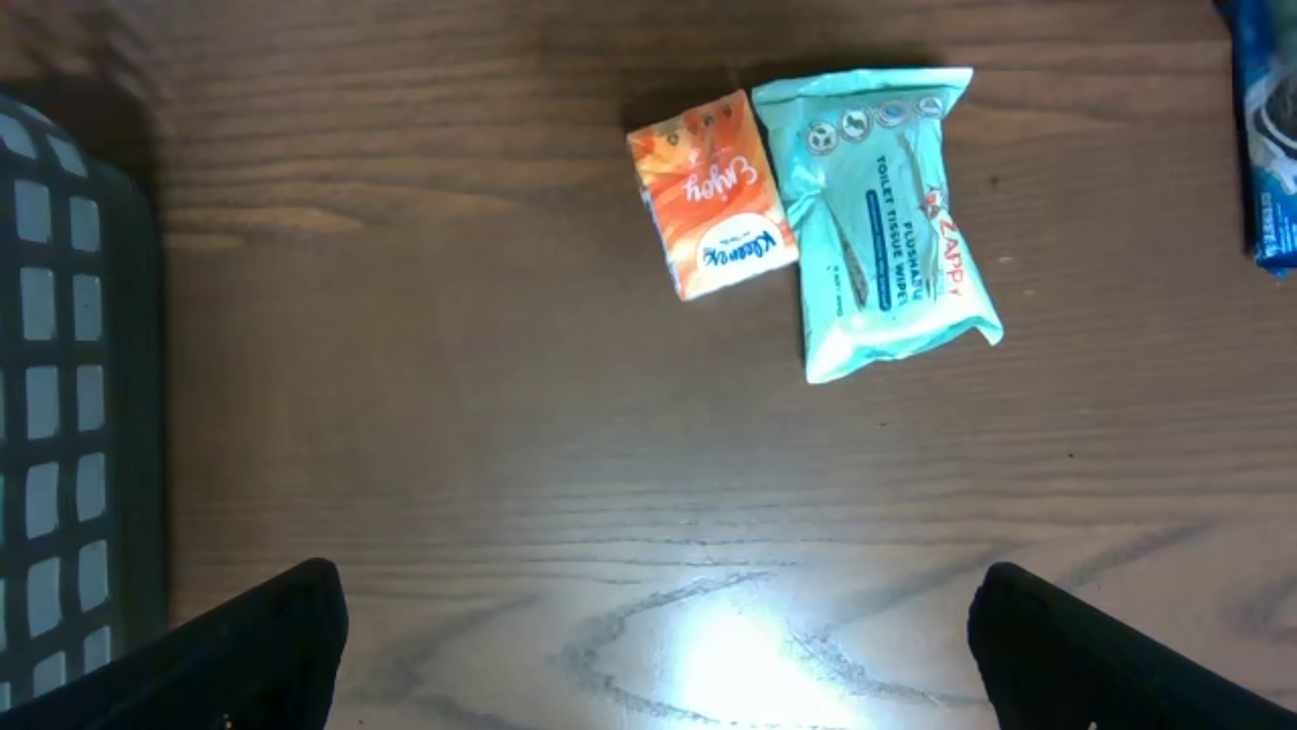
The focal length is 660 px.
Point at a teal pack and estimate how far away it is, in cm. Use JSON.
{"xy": [886, 220], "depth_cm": 25.7}
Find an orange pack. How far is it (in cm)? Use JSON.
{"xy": [706, 197], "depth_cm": 27.1}
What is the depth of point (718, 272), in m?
0.273
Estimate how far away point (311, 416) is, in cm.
31.6
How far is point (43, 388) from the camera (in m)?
0.244
